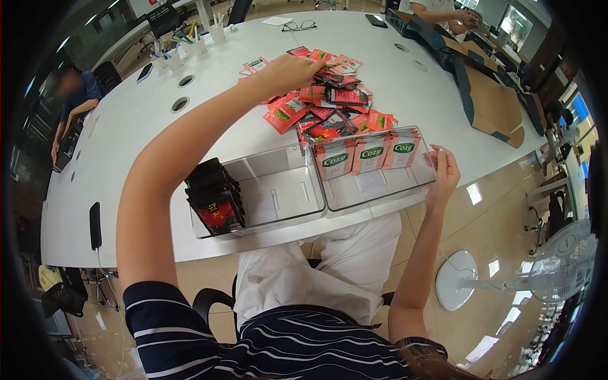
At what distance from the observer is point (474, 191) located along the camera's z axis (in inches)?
44.90

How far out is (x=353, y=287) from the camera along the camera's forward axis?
0.429 meters

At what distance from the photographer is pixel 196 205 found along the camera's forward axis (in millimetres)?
254

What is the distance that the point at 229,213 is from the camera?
0.276 meters

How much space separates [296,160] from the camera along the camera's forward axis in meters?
0.358

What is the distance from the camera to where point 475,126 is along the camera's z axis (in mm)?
402

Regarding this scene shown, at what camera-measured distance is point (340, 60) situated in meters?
0.473

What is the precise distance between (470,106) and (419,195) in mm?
371

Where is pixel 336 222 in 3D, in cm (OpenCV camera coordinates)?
(4.9, 5.8, 33.3)

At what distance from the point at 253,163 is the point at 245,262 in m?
0.316

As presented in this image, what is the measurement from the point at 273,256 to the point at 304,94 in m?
0.416

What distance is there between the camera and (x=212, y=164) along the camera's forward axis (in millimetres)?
260

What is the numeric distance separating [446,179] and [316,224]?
10.17 inches

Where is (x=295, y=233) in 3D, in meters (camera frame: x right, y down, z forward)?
(-0.022, 0.078, 0.329)

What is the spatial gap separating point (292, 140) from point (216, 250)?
0.263 metres

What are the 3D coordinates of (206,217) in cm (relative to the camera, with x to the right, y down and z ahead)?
(-15.3, 4.3, 26.5)

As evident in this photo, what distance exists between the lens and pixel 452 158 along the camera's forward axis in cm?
29.6
